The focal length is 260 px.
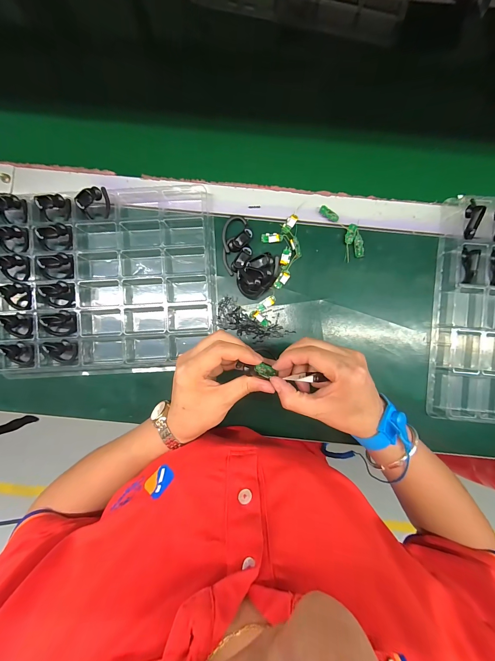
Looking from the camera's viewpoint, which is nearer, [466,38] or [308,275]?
[308,275]

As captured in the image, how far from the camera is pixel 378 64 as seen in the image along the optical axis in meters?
0.621

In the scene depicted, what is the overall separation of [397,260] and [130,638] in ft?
1.461

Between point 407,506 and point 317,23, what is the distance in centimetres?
65.3

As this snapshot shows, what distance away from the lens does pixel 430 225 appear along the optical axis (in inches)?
14.23

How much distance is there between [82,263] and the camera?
357 millimetres

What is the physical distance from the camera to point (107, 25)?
1.777 ft

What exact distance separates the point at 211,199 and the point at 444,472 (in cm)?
43.4

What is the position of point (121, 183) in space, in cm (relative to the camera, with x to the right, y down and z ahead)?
(-17.2, -20.0, 35.9)

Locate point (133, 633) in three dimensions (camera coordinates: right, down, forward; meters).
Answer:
(-0.069, 0.183, 0.159)

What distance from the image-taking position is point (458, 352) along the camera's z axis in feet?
1.194

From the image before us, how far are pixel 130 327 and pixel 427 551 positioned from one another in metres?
0.419

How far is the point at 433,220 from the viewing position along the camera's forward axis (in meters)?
0.361

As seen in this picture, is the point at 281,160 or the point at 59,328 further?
the point at 281,160

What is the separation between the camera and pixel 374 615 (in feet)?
0.577

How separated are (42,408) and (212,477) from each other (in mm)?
287

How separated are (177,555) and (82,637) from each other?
0.210ft

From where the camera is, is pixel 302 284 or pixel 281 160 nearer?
pixel 302 284

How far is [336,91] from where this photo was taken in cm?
68.7

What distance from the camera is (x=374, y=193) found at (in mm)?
772

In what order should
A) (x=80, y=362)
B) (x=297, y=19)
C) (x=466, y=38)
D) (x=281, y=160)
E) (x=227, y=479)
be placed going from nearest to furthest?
(x=227, y=479) < (x=80, y=362) < (x=297, y=19) < (x=466, y=38) < (x=281, y=160)

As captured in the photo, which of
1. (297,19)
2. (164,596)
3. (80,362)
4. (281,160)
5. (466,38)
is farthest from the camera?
(281,160)

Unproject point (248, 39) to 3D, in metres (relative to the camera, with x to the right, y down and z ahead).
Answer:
(0.003, -0.713, 0.647)
